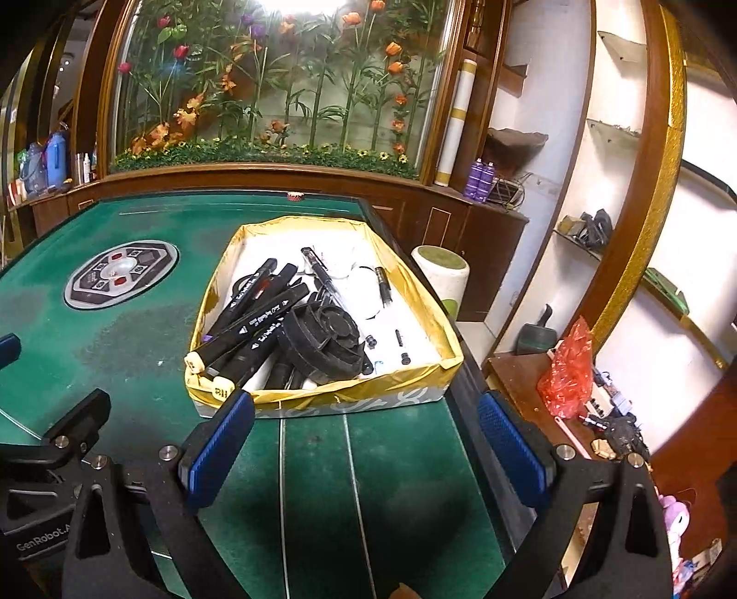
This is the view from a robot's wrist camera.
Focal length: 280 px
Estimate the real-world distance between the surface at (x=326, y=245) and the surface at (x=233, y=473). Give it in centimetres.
30.7 cm
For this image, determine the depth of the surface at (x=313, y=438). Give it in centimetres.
17.5 cm
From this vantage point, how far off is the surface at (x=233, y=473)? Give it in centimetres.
14.0 cm
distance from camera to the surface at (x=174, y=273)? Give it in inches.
11.8 in
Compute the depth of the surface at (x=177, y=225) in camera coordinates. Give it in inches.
16.5 in
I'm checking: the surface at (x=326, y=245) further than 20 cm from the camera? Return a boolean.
True
